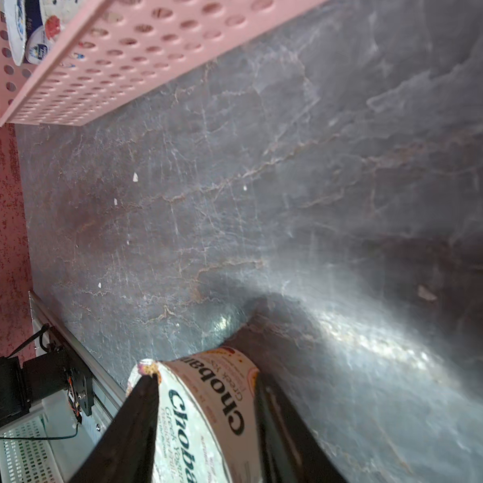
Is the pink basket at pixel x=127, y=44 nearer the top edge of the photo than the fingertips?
Yes.

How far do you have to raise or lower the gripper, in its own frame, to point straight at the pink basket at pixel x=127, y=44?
The TCP, moving up or down in gripper coordinates to center on the pink basket at pixel x=127, y=44, needs to go 108 millimeters up.

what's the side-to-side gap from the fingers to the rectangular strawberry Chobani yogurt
Roughly 1 millimeter to the right for the rectangular strawberry Chobani yogurt.

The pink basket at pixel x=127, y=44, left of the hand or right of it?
Left for the pink basket.

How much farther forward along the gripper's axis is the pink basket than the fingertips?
Approx. 104 millimeters.

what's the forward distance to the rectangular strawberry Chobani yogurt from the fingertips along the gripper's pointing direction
10 millimeters.

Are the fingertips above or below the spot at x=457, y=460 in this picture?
The fingertips appear above the spot at x=457, y=460 in the picture.

